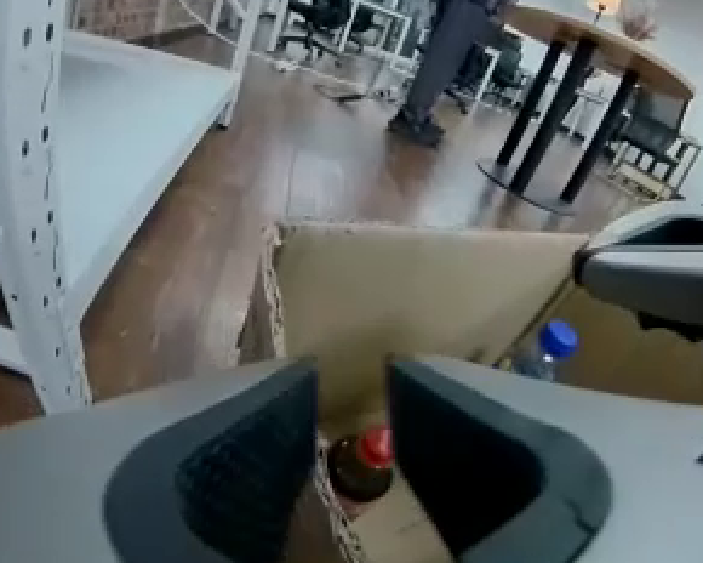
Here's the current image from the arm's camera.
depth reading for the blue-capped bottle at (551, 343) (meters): 0.36
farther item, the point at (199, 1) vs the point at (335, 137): point at (199, 1)
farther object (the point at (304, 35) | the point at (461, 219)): point at (304, 35)
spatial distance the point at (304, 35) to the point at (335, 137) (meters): 2.09
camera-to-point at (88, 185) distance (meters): 0.36
